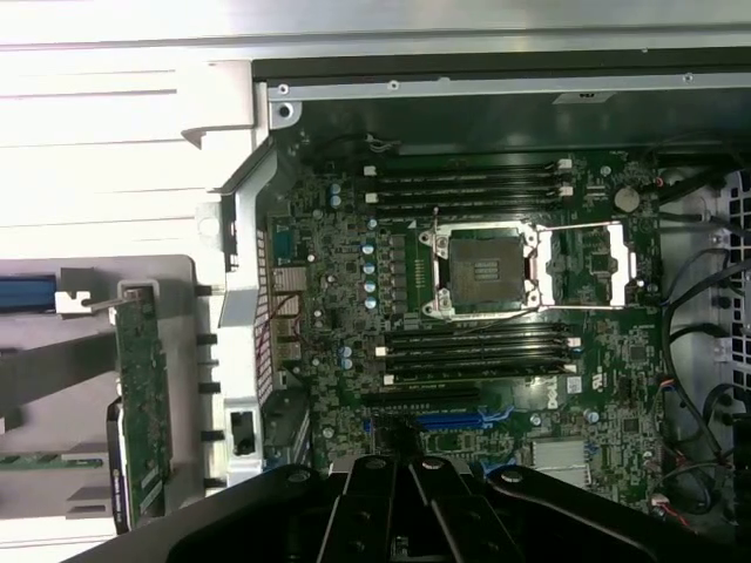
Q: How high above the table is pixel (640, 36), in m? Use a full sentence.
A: Measured up from the table, pixel (640, 36) is at 0.000 m.
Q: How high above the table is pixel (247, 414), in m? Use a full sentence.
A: Relative to the table, the height of pixel (247, 414) is 0.163 m.
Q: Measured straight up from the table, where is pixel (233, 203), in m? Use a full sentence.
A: Measured up from the table, pixel (233, 203) is at 0.148 m.
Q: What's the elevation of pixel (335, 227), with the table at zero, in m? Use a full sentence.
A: Relative to the table, the height of pixel (335, 227) is 0.015 m.
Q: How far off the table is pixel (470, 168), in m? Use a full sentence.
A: Pixel (470, 168) is 0.015 m above the table.
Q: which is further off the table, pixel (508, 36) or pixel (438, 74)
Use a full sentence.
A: The one that's higher is pixel (438, 74).
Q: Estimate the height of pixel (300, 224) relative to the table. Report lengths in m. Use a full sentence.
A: Relative to the table, the height of pixel (300, 224) is 0.016 m.
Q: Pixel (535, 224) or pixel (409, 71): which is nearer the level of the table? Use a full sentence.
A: Of pixel (535, 224) and pixel (409, 71), pixel (535, 224) is lower.
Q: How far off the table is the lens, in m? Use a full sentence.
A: The camera is 0.372 m above the table.
